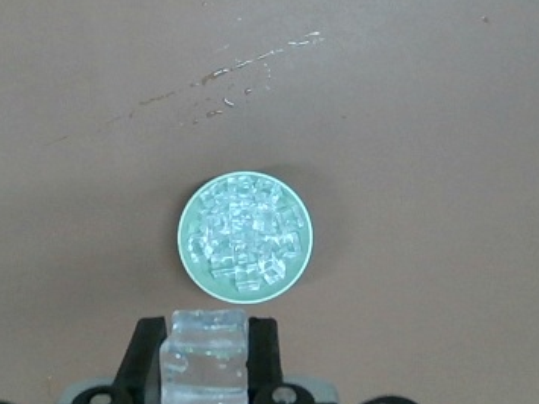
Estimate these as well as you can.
Grasp planning: width of the green bowl?
=> 13.5 cm
Camera distance of the green bowl?
=> 60.6 cm
